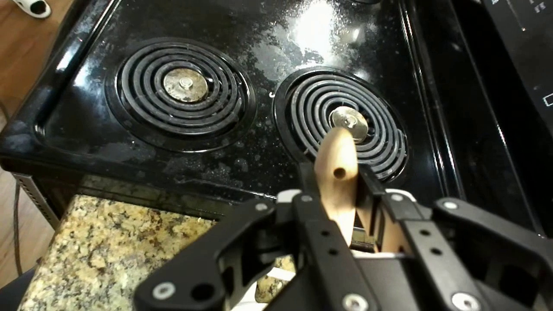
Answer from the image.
Point (x=474, y=104) is farther from the camera than point (x=459, y=209) by 37.4cm.
By my estimate, point (x=238, y=66) is 45.9cm from the camera.
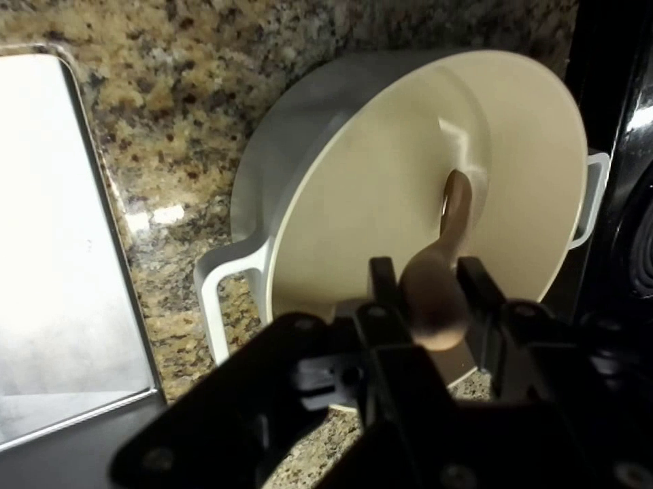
Point (x=398, y=46) is farther from the camera than point (x=265, y=224) by 10.0cm.
By my estimate, point (x=64, y=390) is 51.8cm from the camera.
